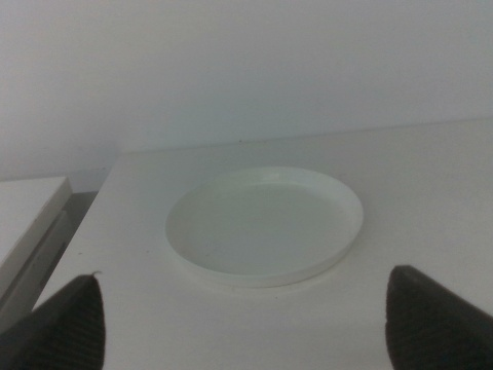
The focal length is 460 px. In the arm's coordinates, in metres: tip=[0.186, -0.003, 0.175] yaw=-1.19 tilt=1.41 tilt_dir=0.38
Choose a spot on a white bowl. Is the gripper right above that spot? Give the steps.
White bowl: at (265, 225)
Spot straight below the gripper: below the image
Offset right in the image ≈ 0.019 m
Offset up in the image ≈ 0.280 m
Image right, in the arm's axes = (cos(yaw), sin(yaw)) = (cos(-1.19), sin(-1.19)) = (0.372, -0.928)
Image up, in the arm's axes = (-sin(yaw), cos(yaw)) = (0.928, 0.372)
Move = offset right * image right + offset up * image up = 0.019 * (0.372, -0.928) + 0.280 * (0.928, 0.372) = (0.267, 0.087) m
New position = tip + move = (0.186, -0.003) + (0.267, 0.087) = (0.453, 0.084) m
Length of the move = sqrt(0.267^2 + 0.087^2) = 0.281 m
Lined up (within 0.02 m)? 0.281 >= 0.02, so no
